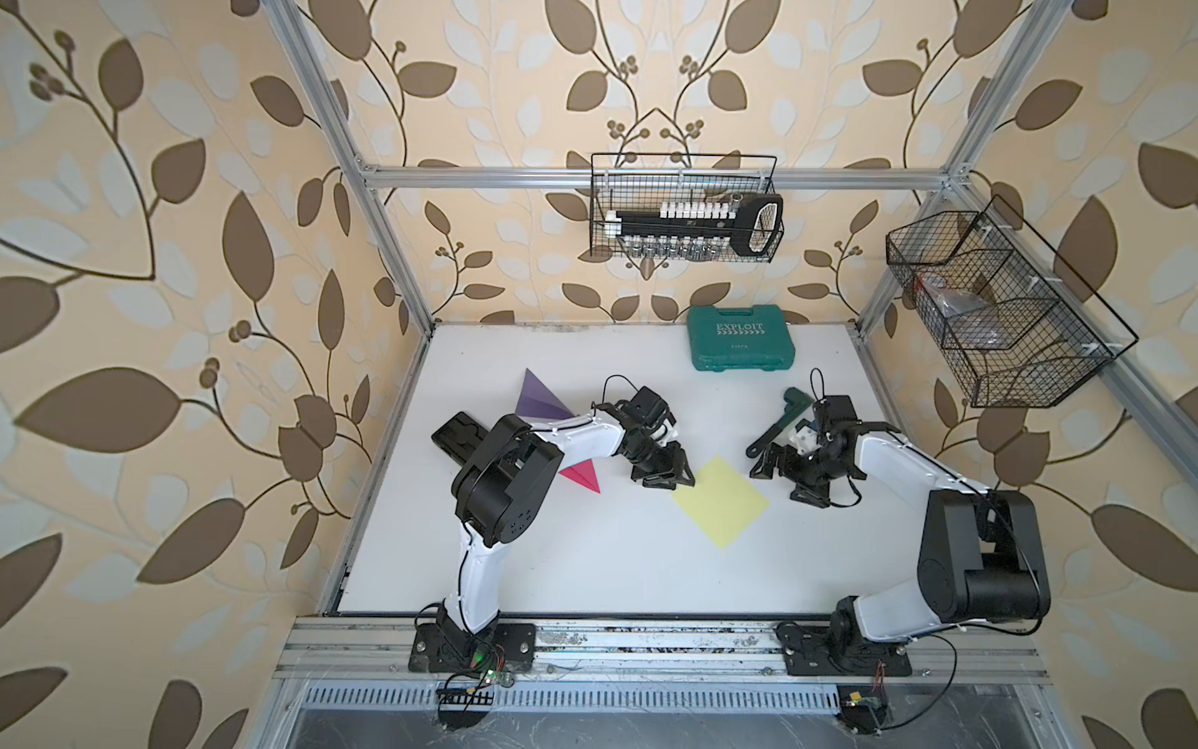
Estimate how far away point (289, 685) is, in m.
0.723
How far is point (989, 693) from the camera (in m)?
0.750
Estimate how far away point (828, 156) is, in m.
0.922
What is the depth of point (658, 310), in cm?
124.7
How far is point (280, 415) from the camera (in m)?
0.743
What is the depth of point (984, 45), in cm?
77.8
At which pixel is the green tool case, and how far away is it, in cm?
(757, 338), 114.3 cm
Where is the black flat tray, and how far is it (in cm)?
(460, 430), 100.8 cm
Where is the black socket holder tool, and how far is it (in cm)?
(751, 225), 86.1 cm
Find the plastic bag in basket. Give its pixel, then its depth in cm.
(971, 321), 71.4 cm
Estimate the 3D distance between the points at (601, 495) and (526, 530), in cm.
37.4
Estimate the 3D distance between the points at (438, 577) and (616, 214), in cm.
64.9
